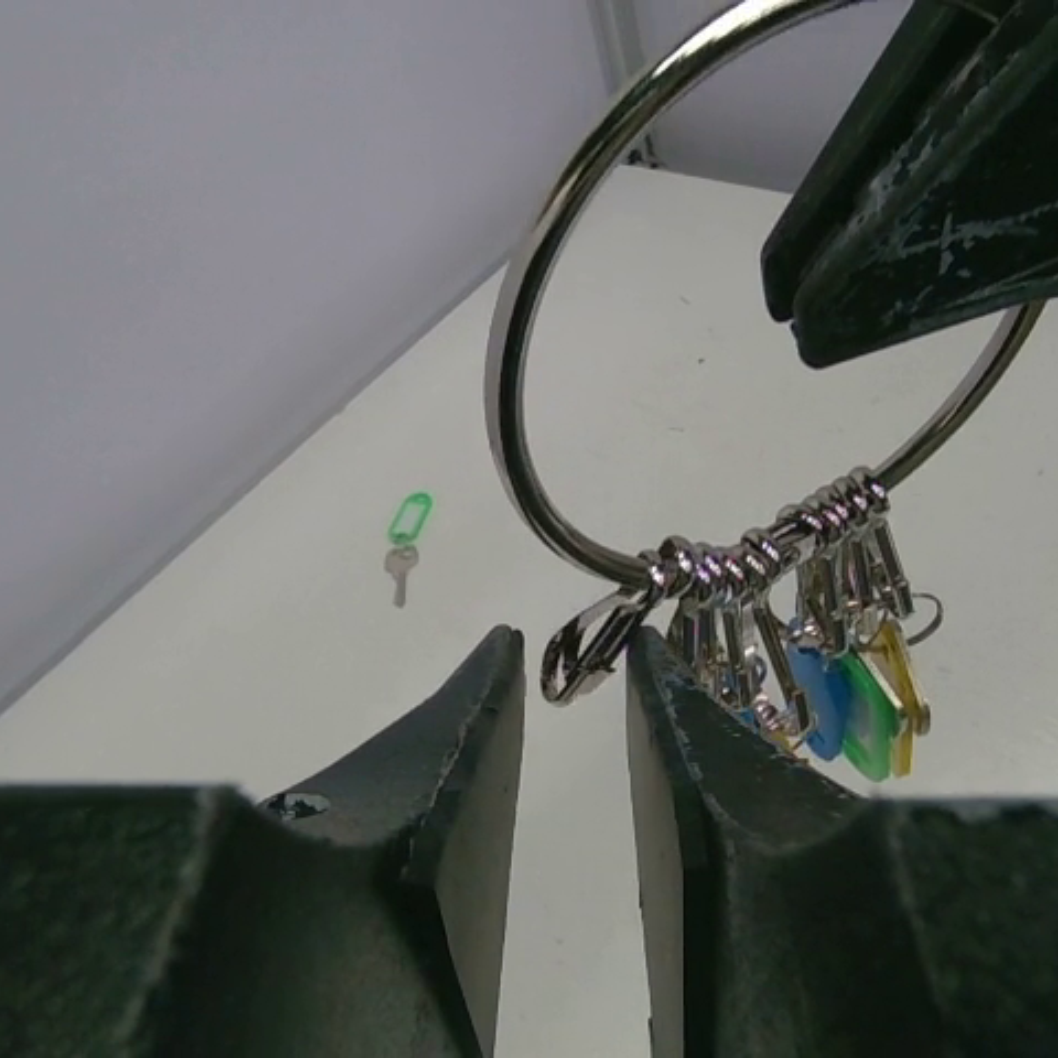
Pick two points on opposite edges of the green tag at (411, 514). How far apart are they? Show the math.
Actual size ≈ 4.8 cm
Edge pixels: (396, 546), (423, 492)
Apparent size = √((423 - 396)² + (546 - 492)²) = 60 px
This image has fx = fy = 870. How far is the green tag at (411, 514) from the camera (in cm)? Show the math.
Distance from the camera = focal length × actual size / apparent size = 870 × 4.8 / 60 = 69.6 cm
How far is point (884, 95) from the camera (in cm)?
10.2
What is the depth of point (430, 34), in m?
0.717
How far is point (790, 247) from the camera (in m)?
0.112
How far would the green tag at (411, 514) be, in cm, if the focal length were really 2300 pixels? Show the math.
Distance from the camera = focal length × actual size / apparent size = 2300 × 4.8 / 60 = 184.0 cm
